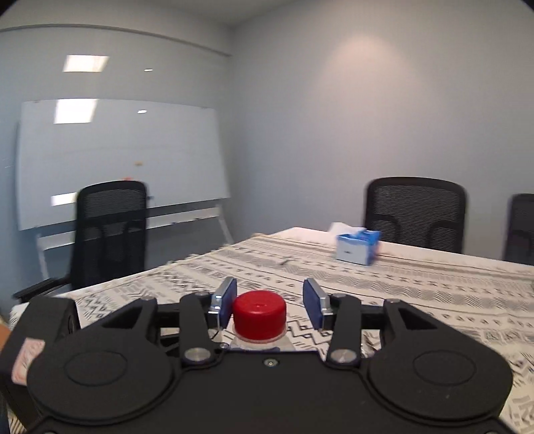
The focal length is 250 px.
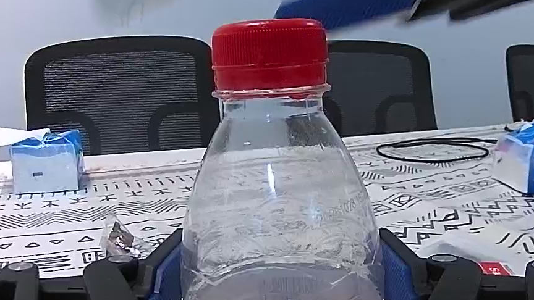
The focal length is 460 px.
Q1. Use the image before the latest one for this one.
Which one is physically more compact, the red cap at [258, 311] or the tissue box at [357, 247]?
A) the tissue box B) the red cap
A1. B)

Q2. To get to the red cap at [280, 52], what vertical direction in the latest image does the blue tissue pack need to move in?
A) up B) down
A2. A)

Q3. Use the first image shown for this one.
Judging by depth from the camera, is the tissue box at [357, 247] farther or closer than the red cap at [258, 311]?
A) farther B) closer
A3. A)

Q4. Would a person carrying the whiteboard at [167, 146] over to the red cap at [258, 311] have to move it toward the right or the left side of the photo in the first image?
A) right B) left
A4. A)

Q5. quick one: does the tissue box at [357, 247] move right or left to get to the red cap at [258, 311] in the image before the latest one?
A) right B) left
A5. B)

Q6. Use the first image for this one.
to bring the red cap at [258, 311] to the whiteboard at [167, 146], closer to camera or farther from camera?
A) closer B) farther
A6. B)

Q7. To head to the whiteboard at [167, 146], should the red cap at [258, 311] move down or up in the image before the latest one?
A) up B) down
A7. A)

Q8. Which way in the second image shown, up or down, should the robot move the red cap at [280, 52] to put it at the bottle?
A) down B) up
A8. A)

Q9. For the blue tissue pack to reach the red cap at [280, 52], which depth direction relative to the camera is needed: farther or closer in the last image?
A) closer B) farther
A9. A)

